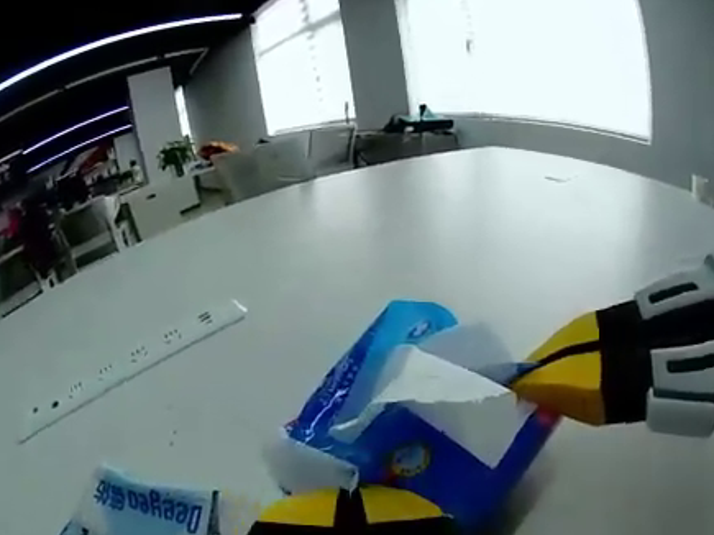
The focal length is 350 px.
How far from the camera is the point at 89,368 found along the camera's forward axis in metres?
0.298

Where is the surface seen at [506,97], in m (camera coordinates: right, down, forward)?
(0.928, -1.121, 1.882)

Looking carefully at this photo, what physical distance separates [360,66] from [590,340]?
3071 mm

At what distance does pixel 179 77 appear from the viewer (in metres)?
4.860

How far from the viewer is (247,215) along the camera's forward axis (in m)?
0.789

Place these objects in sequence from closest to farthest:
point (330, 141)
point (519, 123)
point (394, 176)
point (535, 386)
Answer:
point (535, 386)
point (394, 176)
point (519, 123)
point (330, 141)

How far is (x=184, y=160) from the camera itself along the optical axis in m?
3.073

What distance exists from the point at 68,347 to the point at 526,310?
0.570m

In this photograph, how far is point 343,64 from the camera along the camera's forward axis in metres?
2.802

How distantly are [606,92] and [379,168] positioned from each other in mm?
1432

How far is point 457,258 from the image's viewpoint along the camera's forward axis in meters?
0.422

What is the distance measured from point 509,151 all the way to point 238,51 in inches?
160.63

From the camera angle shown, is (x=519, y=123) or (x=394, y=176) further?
(x=519, y=123)

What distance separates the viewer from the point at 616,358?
0.110m

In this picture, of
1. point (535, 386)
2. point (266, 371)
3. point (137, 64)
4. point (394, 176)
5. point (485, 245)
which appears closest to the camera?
point (535, 386)

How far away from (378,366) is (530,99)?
2.220 meters

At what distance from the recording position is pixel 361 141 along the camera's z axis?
2.548m

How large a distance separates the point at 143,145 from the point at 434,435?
5601 millimetres

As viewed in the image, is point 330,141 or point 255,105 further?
point 255,105

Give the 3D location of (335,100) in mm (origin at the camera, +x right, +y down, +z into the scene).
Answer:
(-203, -1608, 3053)

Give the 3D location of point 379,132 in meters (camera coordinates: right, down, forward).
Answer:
(0.167, -1.025, 2.472)

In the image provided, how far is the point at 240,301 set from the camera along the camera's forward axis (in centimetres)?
38.8
